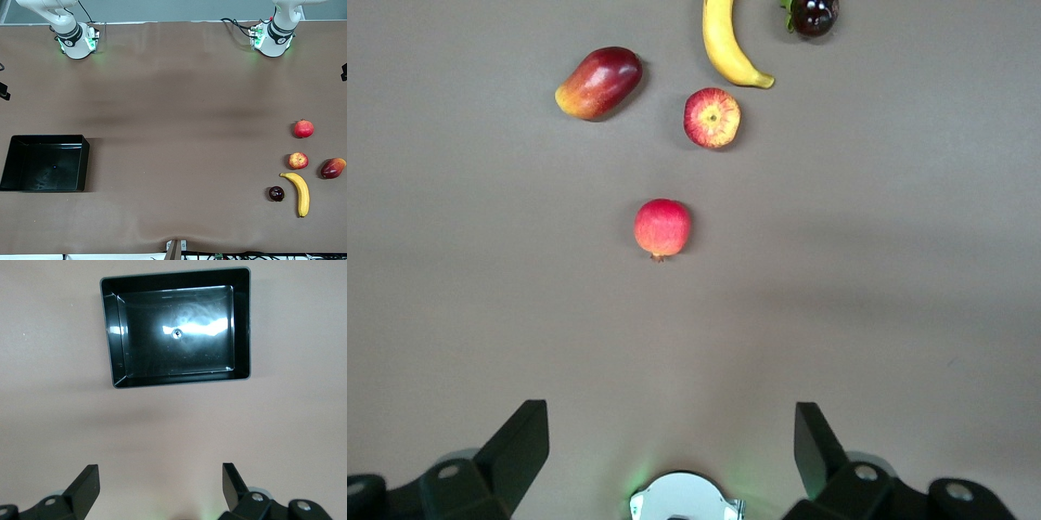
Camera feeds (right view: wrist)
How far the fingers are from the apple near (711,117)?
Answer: 429 mm
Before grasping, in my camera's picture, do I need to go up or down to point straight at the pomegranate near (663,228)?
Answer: up
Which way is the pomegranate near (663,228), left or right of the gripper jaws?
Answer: left
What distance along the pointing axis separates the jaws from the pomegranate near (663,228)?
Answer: 397 mm
